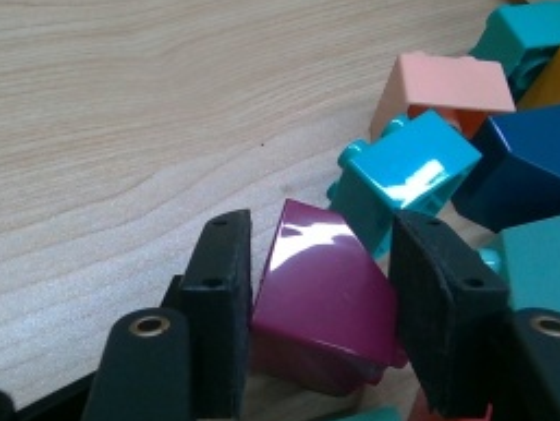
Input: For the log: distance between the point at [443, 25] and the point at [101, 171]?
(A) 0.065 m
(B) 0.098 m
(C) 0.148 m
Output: (C)
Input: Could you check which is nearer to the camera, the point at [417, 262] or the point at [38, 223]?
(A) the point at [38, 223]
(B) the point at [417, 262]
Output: (B)
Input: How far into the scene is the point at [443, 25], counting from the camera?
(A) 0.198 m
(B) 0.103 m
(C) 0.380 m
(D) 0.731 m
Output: (A)
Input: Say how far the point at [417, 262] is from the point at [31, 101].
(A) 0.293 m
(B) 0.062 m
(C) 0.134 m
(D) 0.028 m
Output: (C)
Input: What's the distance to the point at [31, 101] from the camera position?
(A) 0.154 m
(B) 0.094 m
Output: (A)
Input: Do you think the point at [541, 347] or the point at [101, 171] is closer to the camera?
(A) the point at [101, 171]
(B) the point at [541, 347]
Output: (B)
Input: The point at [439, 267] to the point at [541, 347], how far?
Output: 0.019 m.
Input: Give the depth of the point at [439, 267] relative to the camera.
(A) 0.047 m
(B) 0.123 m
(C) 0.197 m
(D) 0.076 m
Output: (D)
